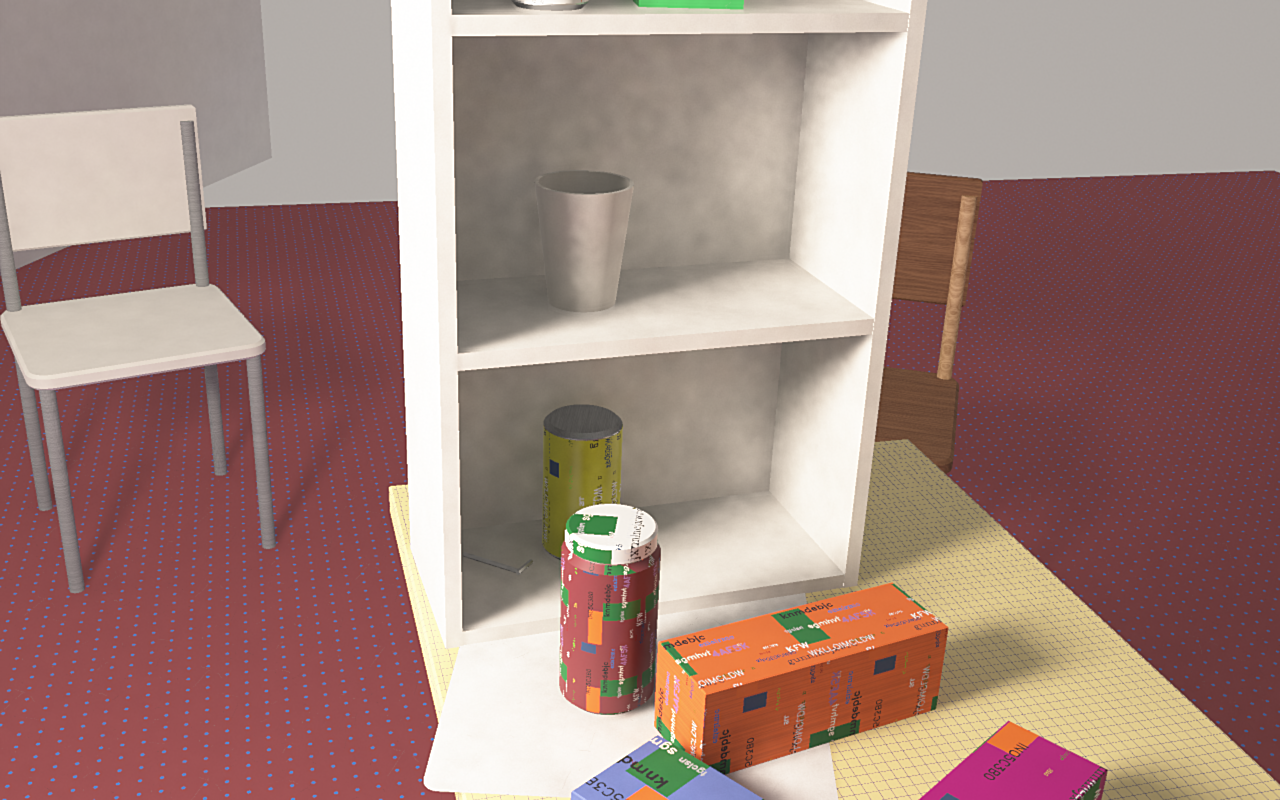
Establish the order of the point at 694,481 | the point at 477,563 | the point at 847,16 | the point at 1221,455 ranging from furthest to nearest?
the point at 1221,455 → the point at 694,481 → the point at 477,563 → the point at 847,16

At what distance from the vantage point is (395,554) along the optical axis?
2778 millimetres

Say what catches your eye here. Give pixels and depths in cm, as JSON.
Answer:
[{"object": "box", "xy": [798, 677], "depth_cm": 89.5}, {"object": "jar", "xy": [609, 608], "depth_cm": 91.1}]

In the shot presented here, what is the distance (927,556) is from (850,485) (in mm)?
137

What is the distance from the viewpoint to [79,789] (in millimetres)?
2080

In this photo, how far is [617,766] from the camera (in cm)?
85.7

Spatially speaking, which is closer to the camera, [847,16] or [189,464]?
[847,16]

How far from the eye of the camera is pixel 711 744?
2.890 ft

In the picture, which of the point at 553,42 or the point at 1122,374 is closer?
the point at 553,42

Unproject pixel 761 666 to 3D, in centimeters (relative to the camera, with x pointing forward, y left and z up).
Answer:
(89.1, -8.2, -17.9)

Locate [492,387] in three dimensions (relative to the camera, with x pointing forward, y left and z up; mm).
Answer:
(1125, 125, 11)

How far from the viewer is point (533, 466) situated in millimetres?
1168

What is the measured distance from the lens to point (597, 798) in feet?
2.718

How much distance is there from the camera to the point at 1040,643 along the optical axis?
1.062 m

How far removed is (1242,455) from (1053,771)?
2893 millimetres

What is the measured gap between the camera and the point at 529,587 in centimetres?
108.5

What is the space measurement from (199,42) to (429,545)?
15.476 ft

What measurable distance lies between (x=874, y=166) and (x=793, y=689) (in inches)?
15.64
